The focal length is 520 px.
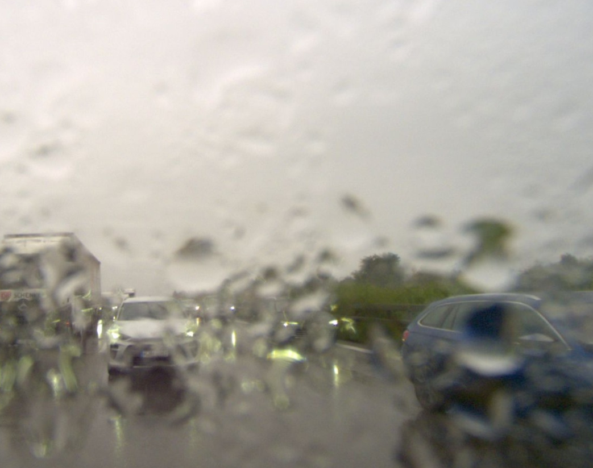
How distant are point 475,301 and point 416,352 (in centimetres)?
594

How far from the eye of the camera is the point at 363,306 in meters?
18.4

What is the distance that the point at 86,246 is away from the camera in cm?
2127

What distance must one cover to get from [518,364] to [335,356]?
841cm

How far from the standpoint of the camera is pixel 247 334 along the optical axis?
2141 centimetres

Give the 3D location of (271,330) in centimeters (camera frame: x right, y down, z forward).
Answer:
(-87, 301, 1644)

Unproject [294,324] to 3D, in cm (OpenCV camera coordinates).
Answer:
(-17, 266, 1578)

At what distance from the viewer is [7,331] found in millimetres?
13979

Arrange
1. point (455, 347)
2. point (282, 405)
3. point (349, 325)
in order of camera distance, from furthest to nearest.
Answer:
point (349, 325)
point (282, 405)
point (455, 347)

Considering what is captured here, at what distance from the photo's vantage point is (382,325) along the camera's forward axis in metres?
16.8

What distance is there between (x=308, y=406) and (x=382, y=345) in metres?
8.41

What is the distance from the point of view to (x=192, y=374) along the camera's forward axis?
10.4 m

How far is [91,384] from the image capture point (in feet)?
29.8

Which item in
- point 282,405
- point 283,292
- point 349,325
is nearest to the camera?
point 282,405

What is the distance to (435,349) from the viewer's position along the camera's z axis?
698 centimetres

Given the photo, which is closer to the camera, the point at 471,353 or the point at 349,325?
the point at 471,353

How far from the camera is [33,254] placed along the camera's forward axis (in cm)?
1482

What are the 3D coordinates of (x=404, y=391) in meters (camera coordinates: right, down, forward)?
(1.35, 2.14, 7.47)

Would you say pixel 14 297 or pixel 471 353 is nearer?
pixel 471 353

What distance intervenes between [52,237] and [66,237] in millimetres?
502

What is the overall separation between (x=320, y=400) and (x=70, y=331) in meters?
10.8

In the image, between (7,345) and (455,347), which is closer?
(455,347)

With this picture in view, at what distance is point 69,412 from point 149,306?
14.2 feet
